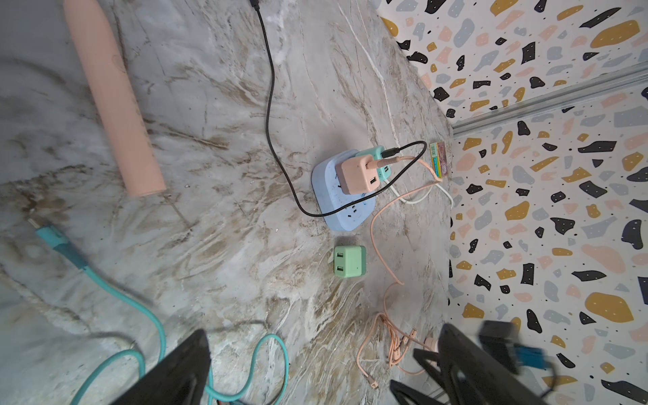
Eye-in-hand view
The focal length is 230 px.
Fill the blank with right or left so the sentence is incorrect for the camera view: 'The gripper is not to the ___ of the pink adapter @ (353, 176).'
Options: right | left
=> left
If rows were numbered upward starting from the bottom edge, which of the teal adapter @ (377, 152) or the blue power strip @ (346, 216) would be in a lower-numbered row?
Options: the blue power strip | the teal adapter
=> the blue power strip
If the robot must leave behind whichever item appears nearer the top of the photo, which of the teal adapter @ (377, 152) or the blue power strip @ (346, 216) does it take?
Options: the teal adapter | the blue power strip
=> the blue power strip
